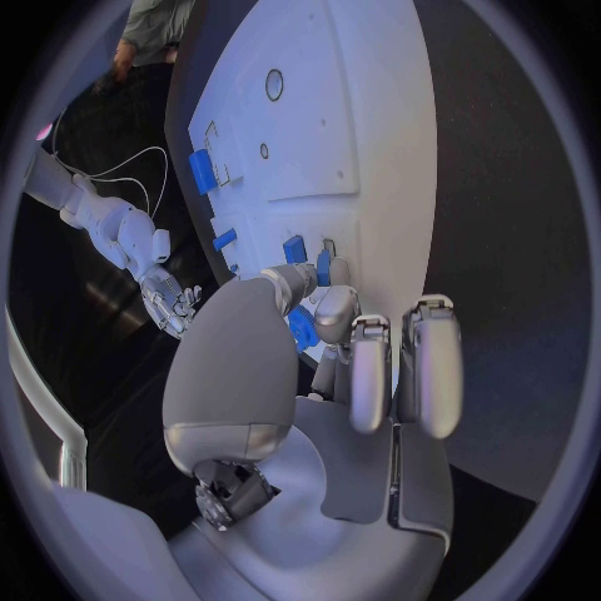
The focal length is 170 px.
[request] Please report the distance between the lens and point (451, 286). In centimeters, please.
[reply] 8.9
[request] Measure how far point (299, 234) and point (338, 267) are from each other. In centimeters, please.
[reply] 5.4
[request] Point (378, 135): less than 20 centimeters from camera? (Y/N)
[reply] Y
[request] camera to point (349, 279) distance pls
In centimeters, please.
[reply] 13.4
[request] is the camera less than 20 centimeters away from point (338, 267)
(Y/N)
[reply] Y
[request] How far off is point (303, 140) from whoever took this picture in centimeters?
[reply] 10.5
